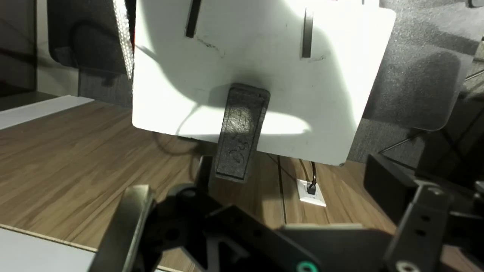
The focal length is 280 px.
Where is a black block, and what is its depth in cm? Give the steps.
Location: (242, 132)
Edge pixels: (230, 180), (251, 85)
Size in the image = √((251 - 230)² + (180 - 85)²) = 97 px
Actual size ≈ 12.6 cm
Distance = focal length · actual size / size in the image = 280 · 12.6 / 97 = 36.4 cm
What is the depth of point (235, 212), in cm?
9.4
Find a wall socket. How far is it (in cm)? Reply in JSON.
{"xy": [317, 198], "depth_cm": 92.0}
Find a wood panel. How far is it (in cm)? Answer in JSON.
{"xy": [95, 170], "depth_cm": 77.4}
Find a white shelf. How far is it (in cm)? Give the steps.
Location: (295, 86)
Edge pixels: (134, 74), (373, 83)
Size in the image = √((373 - 134)² + (83 - 74)²) = 239 px
Actual size ≈ 31.0 cm
Distance = focal length · actual size / size in the image = 280 · 31.0 / 239 = 36.3 cm
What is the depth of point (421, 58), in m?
0.389
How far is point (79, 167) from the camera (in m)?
0.773
